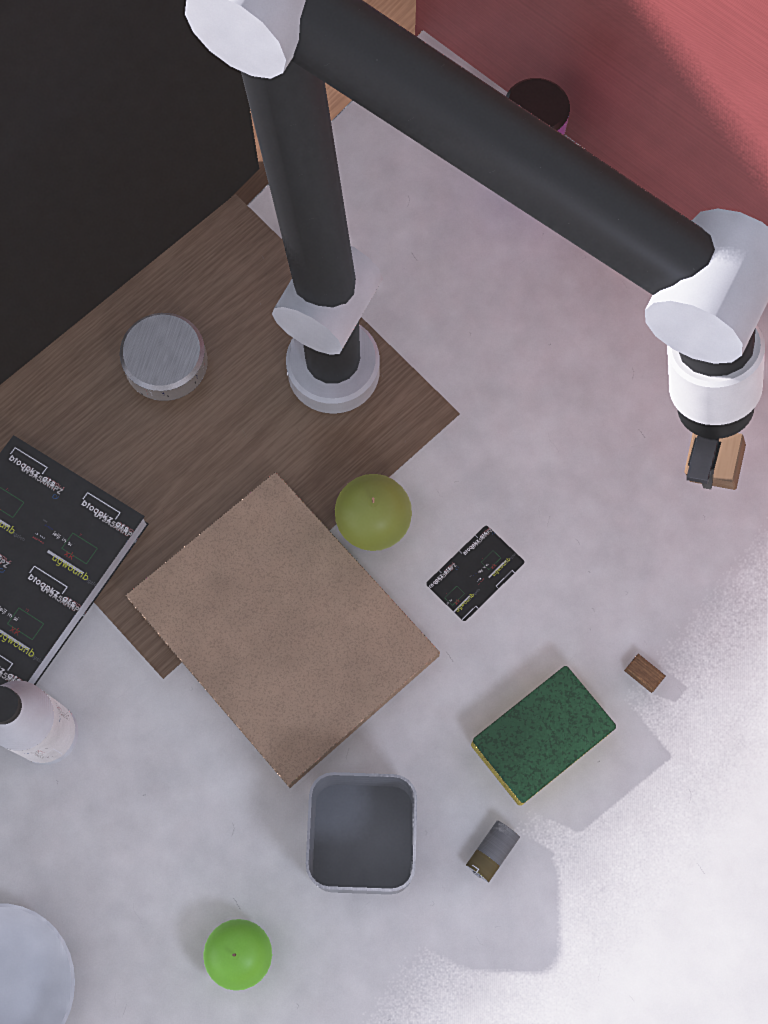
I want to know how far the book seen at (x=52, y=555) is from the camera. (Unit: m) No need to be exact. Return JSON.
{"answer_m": 1.3}
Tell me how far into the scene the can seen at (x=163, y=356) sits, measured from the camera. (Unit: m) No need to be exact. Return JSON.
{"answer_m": 1.4}
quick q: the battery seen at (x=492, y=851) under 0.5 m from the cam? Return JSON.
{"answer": false}
